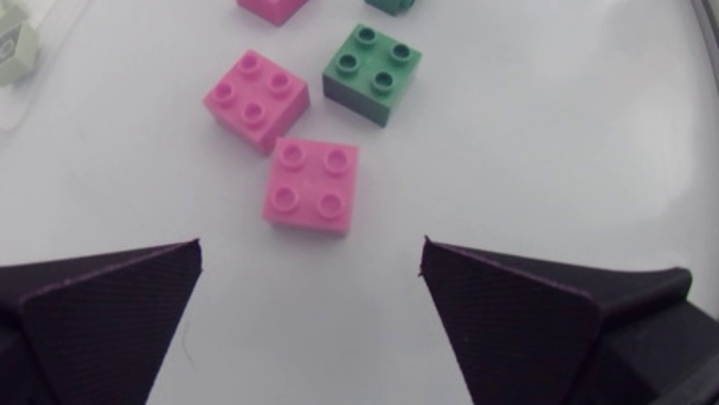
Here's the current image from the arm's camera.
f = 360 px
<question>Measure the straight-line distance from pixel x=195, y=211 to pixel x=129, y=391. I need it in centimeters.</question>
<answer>9.2 centimeters</answer>
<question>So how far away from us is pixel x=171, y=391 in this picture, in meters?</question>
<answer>0.126 meters</answer>
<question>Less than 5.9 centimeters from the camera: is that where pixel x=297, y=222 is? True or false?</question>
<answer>false</answer>
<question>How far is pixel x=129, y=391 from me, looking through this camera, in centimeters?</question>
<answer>6.1 centimeters</answer>
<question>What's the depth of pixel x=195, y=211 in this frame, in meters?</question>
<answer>0.142 meters</answer>
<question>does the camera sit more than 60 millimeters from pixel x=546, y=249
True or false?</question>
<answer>true</answer>
